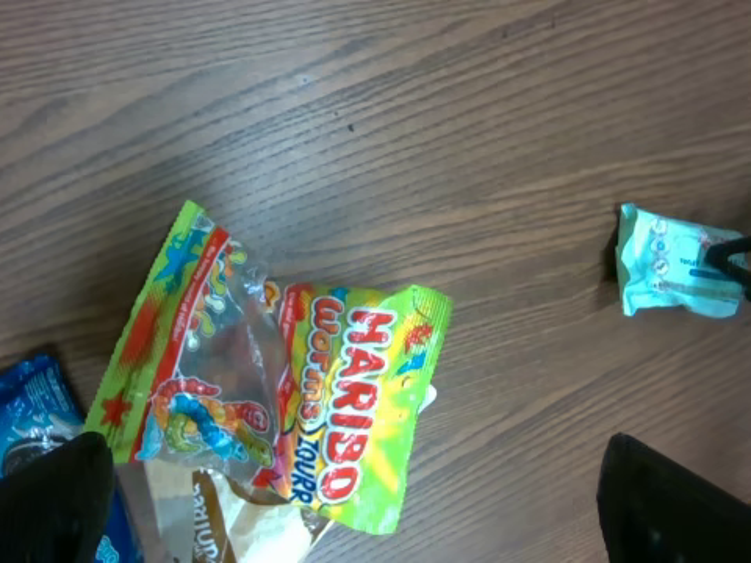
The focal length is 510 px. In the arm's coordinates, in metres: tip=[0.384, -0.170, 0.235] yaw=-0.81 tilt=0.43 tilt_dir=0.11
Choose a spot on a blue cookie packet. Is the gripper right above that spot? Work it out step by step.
Blue cookie packet: pixel (19, 412)
Spot straight below the gripper: (254, 306)
Offset right in the image ≈ -0.128 m
Offset up in the image ≈ -0.060 m
Image right, in the arm's axes = (cos(yaw), sin(yaw)) = (cos(-0.81), sin(-0.81)) = (0.689, -0.724)
Image up, in the arm's axes = (-sin(yaw), cos(yaw)) = (0.724, 0.689)
Move = offset right * image right + offset up * image up = -0.128 * (0.689, -0.724) + (-0.060) * (0.724, 0.689) = (-0.132, 0.051) m
Goal = tip + move = (0.384, -0.170) + (-0.132, 0.051) = (0.252, -0.119) m
Distance to move = sqrt((-0.132)^2 + 0.051^2) = 0.142 m
Lined up (within 0.02 m)? 0.142 >= 0.02, so no
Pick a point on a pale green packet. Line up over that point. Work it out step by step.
Pale green packet: pixel (668, 279)
Spot straight below the gripper: (254, 306)
Offset right in the image ≈ 0.303 m
Offset up in the image ≈ 0.005 m
Image right, in the arm's axes = (cos(yaw), sin(yaw)) = (cos(-0.81), sin(-0.81)) = (0.689, -0.724)
Image up, in the arm's axes = (-sin(yaw), cos(yaw)) = (0.724, 0.689)
Move = offset right * image right + offset up * image up = 0.303 * (0.689, -0.724) + 0.005 * (0.724, 0.689) = (0.212, -0.216) m
Goal = tip + move = (0.384, -0.170) + (0.212, -0.216) = (0.596, -0.386) m
Distance to move = sqrt(0.212^2 + (-0.216)^2) = 0.303 m
Already lined up (within 0.02 m)? 0.303 >= 0.02, so no
